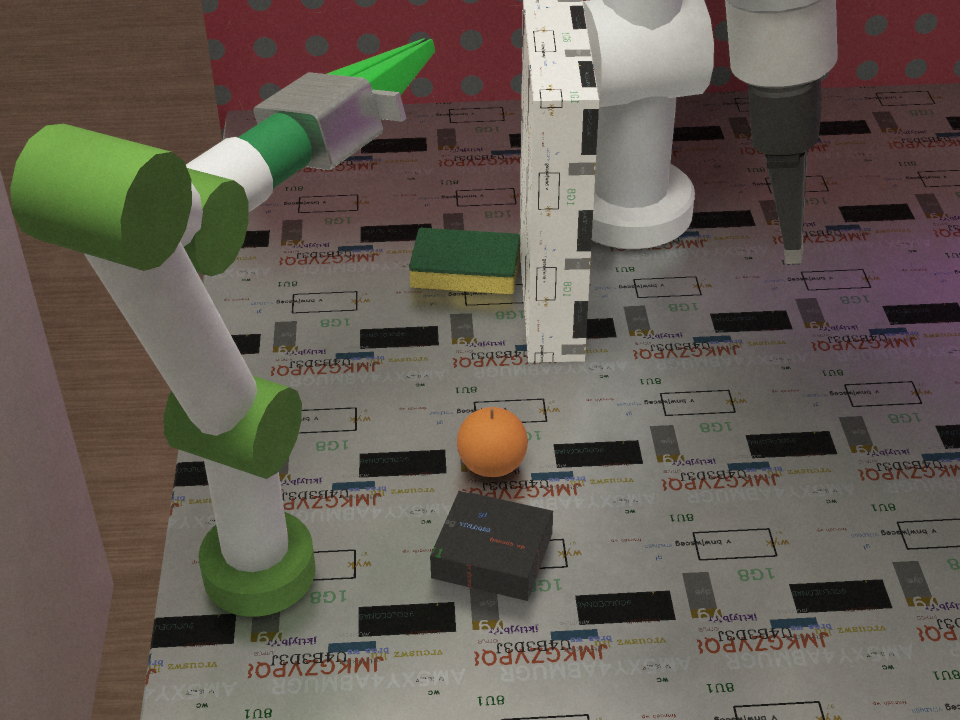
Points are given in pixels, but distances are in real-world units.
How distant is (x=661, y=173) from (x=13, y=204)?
799 mm

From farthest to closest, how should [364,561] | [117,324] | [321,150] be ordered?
[117,324]
[364,561]
[321,150]

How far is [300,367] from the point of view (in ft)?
4.34

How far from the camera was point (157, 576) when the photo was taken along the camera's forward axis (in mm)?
2259

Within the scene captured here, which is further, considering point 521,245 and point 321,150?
point 521,245

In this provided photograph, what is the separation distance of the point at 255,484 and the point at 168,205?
0.29 metres

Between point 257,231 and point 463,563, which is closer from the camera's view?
point 463,563

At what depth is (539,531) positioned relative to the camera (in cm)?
112.8

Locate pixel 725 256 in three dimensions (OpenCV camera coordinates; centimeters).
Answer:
(25.3, -10.7, 145.0)

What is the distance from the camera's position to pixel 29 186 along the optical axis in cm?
77.8

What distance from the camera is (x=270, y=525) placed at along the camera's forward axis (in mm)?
1068

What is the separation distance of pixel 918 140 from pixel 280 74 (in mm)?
741

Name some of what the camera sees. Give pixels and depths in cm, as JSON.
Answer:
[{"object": "box", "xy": [492, 545], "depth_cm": 111.7}]

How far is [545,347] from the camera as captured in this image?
4.312ft

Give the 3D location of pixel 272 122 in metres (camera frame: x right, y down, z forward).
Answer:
(-0.152, -0.174, 1.034)

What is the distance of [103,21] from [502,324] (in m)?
2.66

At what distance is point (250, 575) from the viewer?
108.8 centimetres

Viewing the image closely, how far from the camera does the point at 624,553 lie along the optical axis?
45.19 inches
